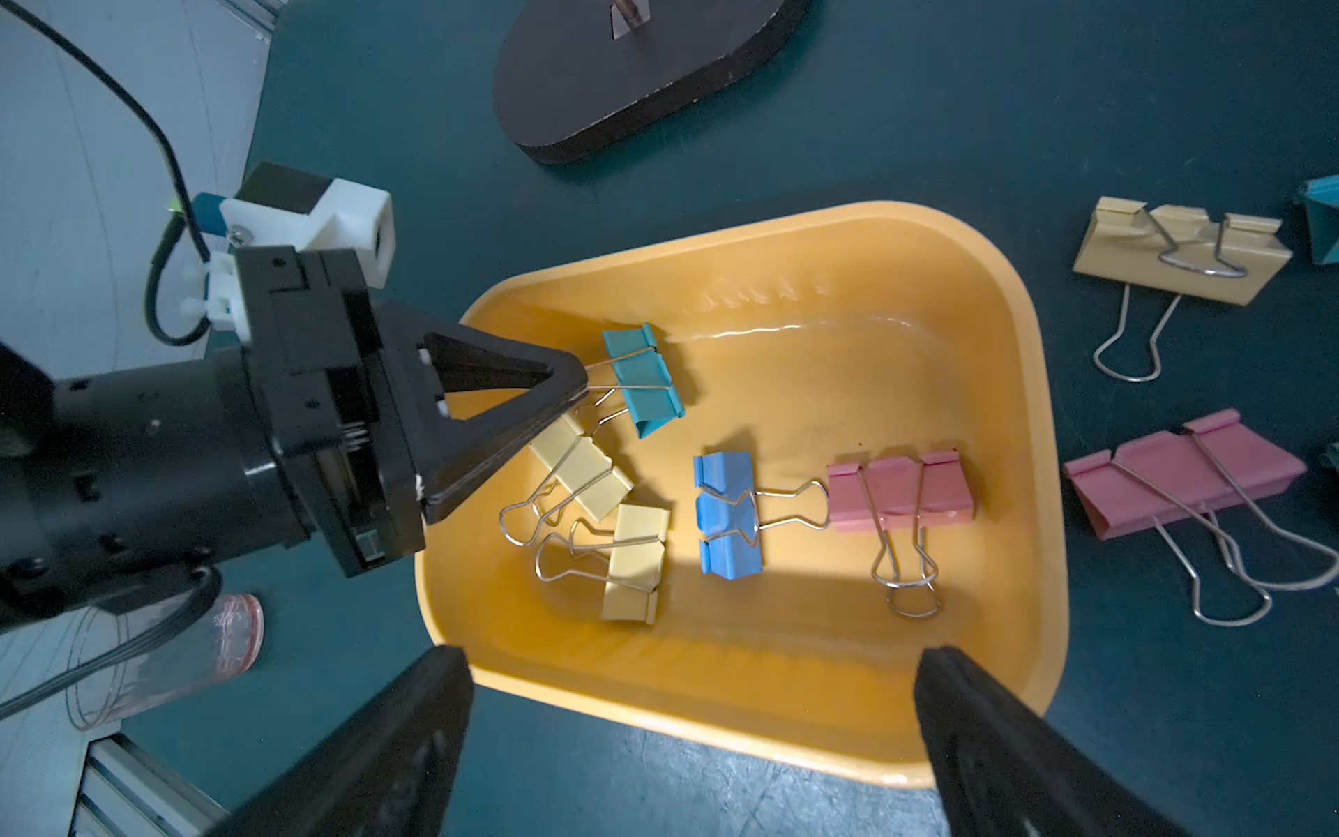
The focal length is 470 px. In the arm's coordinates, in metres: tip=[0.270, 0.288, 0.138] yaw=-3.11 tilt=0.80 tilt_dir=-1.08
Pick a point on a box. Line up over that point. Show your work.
Box: pixel (1025, 434)
Spot straight below the gripper: (801, 598)
Offset right in the image ~ 0.078 m
Offset up in the image ~ 0.054 m
Image right, in the arm's axes = (cos(yaw), sin(yaw)) = (cos(-3.11), sin(-3.11)) = (-1.000, -0.032)
Image up, in the arm's axes = (-sin(yaw), cos(yaw)) = (0.032, -1.000)
Move = offset right * image right + offset up * image up = 0.078 * (-1.000, -0.032) + 0.054 * (0.032, -1.000) = (-0.076, -0.056) m
New position = tip + move = (0.270, 0.288) + (-0.076, -0.056) = (0.194, 0.232) m
Length of the move = sqrt((-0.076)**2 + (-0.056)**2) = 0.094 m
Lined up before the move (within 0.02 m)? 0.094 >= 0.02, so no
